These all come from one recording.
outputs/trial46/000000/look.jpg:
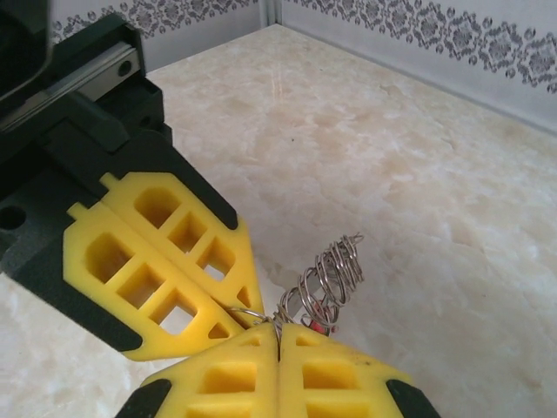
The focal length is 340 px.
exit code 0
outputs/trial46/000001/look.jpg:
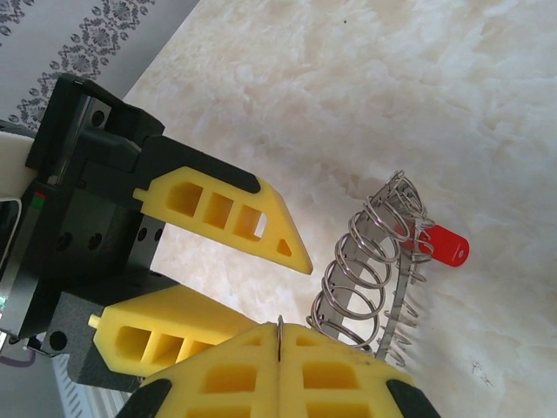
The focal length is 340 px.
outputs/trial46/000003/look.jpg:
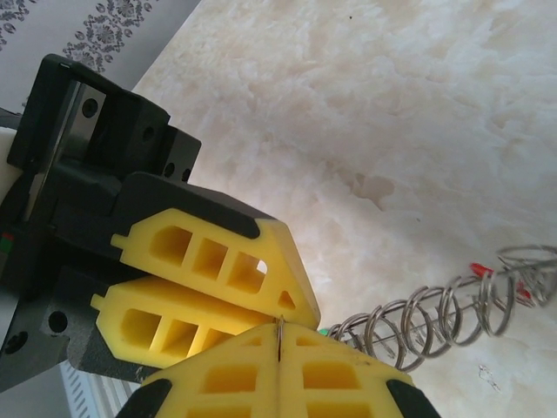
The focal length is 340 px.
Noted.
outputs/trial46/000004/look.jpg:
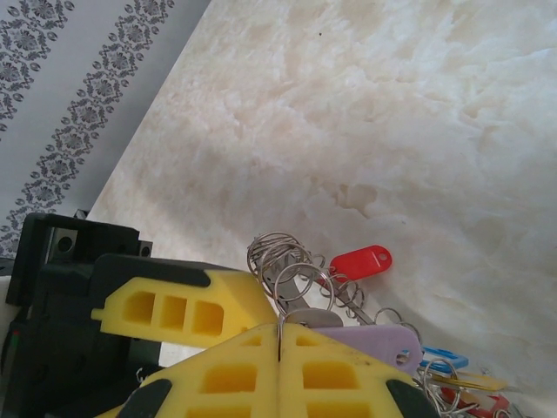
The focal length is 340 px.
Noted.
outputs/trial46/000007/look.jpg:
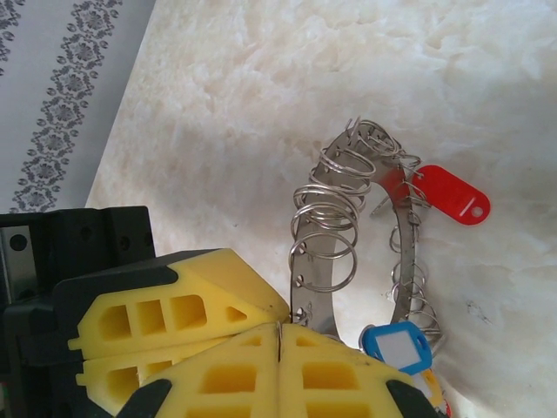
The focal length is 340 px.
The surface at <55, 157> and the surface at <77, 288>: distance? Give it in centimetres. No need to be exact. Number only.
68
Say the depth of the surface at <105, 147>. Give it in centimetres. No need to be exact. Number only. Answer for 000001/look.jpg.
11
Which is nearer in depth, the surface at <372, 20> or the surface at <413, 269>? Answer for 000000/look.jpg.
surface at <413, 269>
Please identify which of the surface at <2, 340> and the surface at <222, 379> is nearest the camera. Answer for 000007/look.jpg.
surface at <222, 379>
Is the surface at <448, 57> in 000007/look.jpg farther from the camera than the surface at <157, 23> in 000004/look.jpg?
no
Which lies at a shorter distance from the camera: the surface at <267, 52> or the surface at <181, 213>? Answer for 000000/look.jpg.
surface at <181, 213>
